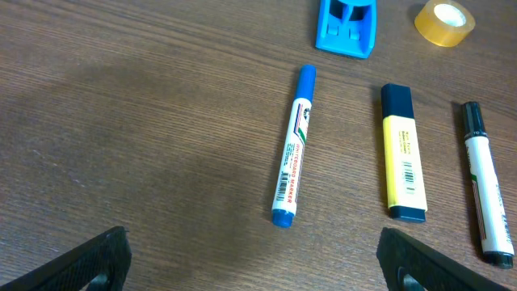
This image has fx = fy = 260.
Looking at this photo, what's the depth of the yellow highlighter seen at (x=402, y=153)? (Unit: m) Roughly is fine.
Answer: 0.20 meters.
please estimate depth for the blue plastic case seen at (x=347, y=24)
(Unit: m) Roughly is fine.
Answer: 0.27 meters.
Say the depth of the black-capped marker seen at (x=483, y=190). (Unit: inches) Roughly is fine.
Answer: 8 inches.
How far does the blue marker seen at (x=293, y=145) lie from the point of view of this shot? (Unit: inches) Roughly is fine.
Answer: 8 inches.
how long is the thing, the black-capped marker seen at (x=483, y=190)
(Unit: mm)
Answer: 138 millimeters.
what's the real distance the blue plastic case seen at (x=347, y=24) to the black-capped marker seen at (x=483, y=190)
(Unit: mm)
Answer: 190 millimeters.
